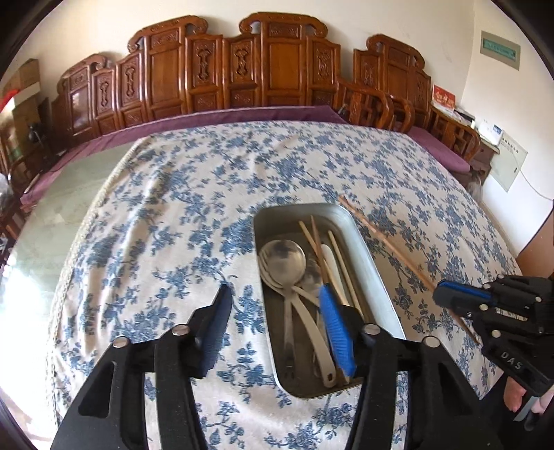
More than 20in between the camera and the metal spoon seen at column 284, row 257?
No
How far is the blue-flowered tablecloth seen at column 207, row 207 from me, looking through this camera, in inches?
Approx. 12.9in
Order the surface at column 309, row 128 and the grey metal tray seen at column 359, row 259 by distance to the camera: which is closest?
The grey metal tray seen at column 359, row 259
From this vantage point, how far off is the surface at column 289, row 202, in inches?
Approx. 13.5in
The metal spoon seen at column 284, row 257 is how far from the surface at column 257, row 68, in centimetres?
Approx. 120.3cm
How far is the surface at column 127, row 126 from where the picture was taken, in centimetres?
Approx. 97.3cm
